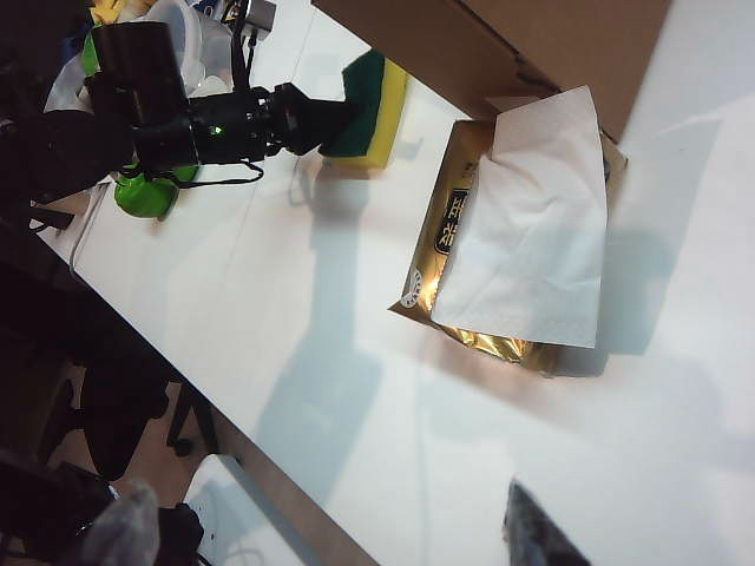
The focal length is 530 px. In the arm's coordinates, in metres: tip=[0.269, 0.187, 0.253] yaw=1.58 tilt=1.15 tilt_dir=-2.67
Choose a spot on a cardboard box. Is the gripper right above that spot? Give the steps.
Cardboard box: pixel (478, 52)
Spot straight below the gripper: (717, 510)
Error right in the image ≈ -0.031 m
Error up in the image ≈ 0.203 m
Image right, in the arm's axes = (cos(yaw), sin(yaw)) = (cos(1.58), sin(1.58)) = (-0.009, 1.000)
Image up, in the arm's axes = (-sin(yaw), cos(yaw)) = (-1.000, -0.009)
Move = error right × image right + error up × image up = -0.031 × (-0.009, 1.000) + 0.203 × (-1.000, -0.009) = (-0.203, -0.033) m
Goal = tip + move = (0.269, 0.187) + (-0.203, -0.033) = (0.066, 0.154) m
Length of the move = √((-0.203)² + (-0.033)²) = 0.206 m
Lined up (within 0.02 m)? 0.206 ≥ 0.02, so no
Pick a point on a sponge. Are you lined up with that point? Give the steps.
Sponge: pixel (373, 79)
Spot straight below the gripper: (717, 510)
Error right in the image ≈ -0.193 m
Error up in the image ≈ 0.349 m
Image right, in the arm's axes = (cos(yaw), sin(yaw)) = (cos(1.58), sin(1.58)) = (-0.009, 1.000)
Image up, in the arm's axes = (-sin(yaw), cos(yaw)) = (-1.000, -0.009)
Move = error right × image right + error up × image up = -0.193 × (-0.009, 1.000) + 0.349 × (-1.000, -0.009) = (-0.347, -0.196) m
Goal = tip + move = (0.269, 0.187) + (-0.347, -0.196) = (-0.078, -0.009) m
Length of the move = √((-0.347)² + (-0.196)²) = 0.399 m
Lined up (within 0.02 m)? 0.399 ≥ 0.02, so no
